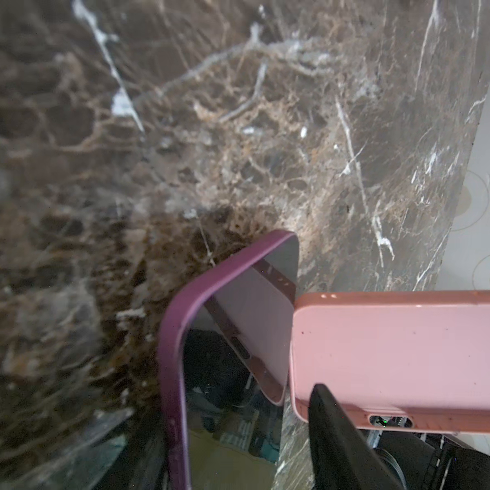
The along-axis distance from the fingertips to the pink phone case at pixel x=435, y=358 works out to 2.9 centimeters.
In the left-right direction, the pink phone case at pixel x=435, y=358 is displaced from the claw by 9.0 centimeters right.
